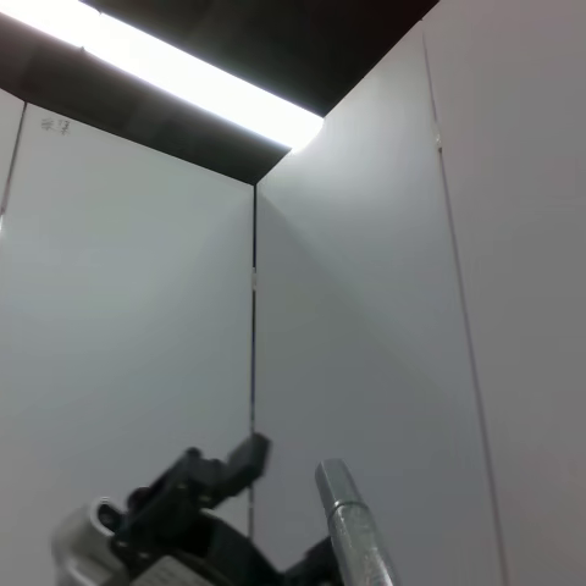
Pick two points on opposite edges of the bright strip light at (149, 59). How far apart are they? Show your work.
Actual size ≈ 16.7 cm
Edge pixels: (140, 80), (159, 41)
Size in pixels = √((159 - 140)² + (80 - 41)²) = 43 px
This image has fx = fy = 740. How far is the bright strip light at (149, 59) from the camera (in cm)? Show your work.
Distance = focal length · actual size / size in pixels = 740 · 16.7 / 43 = 287.4 cm
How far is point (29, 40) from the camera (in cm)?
290.2
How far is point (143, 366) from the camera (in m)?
1.04
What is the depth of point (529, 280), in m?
0.70
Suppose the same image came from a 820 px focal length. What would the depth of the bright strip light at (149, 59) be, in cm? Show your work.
Distance = focal length · actual size / size in pixels = 820 · 16.7 / 43 = 318.5 cm
